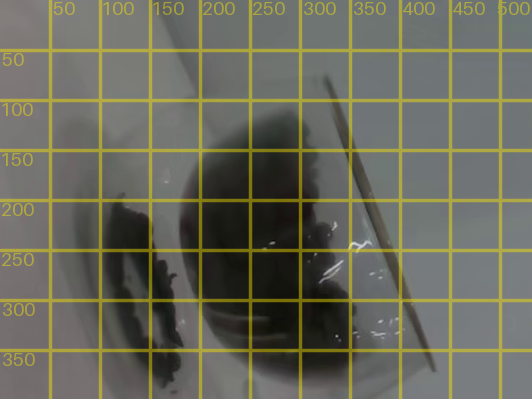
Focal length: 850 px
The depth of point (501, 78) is 53.9 cm.
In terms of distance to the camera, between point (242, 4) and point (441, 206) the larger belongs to point (441, 206).
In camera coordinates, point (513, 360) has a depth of 68.7 cm.
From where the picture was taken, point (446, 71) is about 53.2 cm away.
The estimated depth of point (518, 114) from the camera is 55.6 cm.
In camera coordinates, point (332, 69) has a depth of 52.2 cm.
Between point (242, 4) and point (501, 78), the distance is 17.3 cm.
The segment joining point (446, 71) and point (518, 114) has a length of 6.1 cm.
